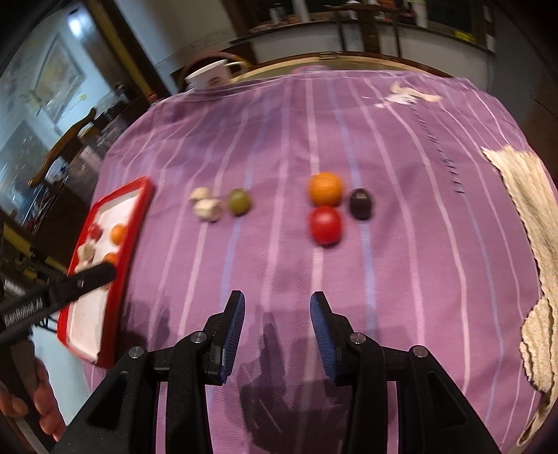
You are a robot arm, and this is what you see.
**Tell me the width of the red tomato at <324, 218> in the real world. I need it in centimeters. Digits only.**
2.6

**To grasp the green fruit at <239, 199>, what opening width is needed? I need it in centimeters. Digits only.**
2.4

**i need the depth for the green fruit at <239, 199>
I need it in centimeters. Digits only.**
21.7

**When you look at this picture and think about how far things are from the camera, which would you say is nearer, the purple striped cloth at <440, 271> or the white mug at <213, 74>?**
purple striped cloth

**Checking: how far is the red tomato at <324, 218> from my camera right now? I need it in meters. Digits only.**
0.170

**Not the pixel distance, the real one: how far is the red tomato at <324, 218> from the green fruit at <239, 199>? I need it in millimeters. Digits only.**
93

